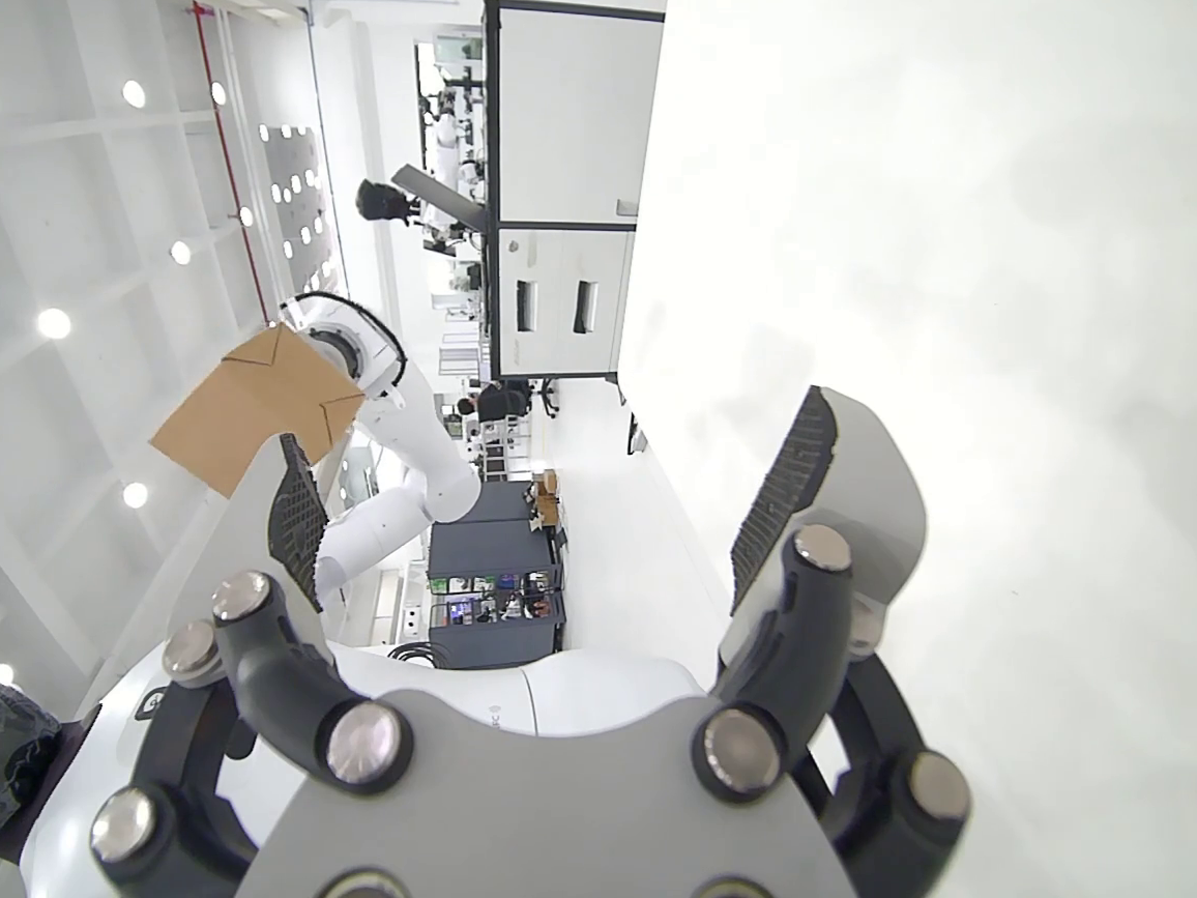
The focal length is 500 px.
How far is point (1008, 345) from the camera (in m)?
0.227
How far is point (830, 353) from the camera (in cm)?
35.5
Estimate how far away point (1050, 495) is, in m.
0.209
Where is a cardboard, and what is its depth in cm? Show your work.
Position in the image: (273, 385)
Edge pixels: (205, 482), (320, 355)
Span in pixels = √((320 - 205)² + (482 - 355)²) = 171 px
True span ≈ 10.5 cm
Distance from the camera = focal length · true span / span in pixels = 500 · 10.5 / 171 = 30.7 cm
